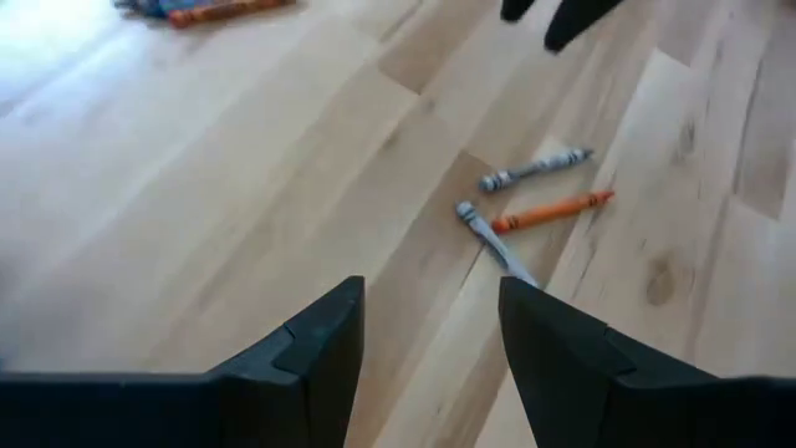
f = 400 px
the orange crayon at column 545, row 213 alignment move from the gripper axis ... Right 0.080 m, down 0.023 m
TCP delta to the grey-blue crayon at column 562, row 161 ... Right 0.098 m, up 0.005 m, forward 0.172 m
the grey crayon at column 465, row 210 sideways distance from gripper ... Right 0.028 m
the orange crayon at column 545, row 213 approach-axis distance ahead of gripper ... 0.144 m
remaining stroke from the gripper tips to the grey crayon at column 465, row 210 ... 0.135 m
